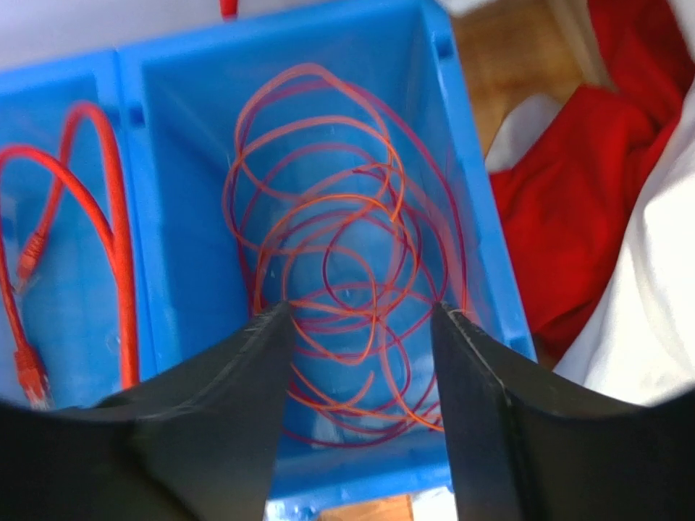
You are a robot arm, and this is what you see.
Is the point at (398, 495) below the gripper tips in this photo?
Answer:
yes
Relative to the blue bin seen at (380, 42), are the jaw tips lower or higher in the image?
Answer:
lower
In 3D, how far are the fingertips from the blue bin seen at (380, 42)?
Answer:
14.9 centimetres
